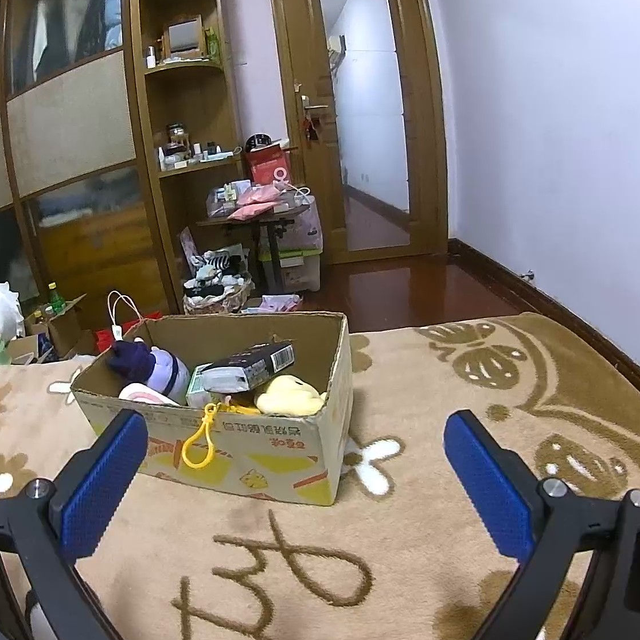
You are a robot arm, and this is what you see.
If something struck the yellow plastic clip on its left as seen in the photo, would the yellow plastic clip move toward the edge or the middle of the frame? -> The middle
Which half of the frame is the better place to drop a tool that must not touch the yellow plastic clip, left or right? -> Right
